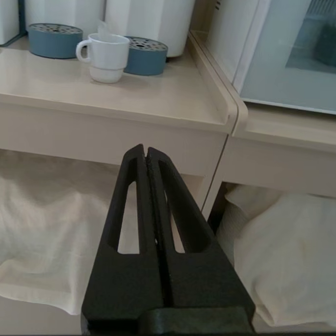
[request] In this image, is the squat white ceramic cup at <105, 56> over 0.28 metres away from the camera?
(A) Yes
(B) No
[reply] (A)
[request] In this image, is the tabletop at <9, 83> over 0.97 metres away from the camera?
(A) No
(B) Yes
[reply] (A)
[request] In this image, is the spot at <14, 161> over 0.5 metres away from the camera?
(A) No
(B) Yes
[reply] (B)
